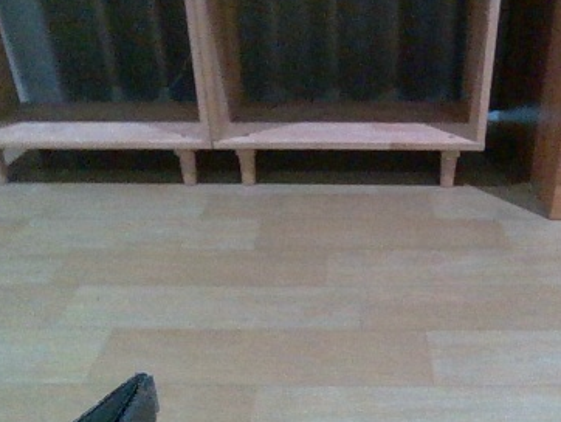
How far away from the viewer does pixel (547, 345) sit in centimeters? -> 88 centimeters.
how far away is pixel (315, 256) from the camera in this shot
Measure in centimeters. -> 113 centimeters.
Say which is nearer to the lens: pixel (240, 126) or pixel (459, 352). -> Pixel (459, 352).
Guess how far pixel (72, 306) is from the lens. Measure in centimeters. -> 104 centimeters.
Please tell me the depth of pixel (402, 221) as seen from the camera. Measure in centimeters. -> 123 centimeters.
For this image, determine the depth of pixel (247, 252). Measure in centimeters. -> 116 centimeters.
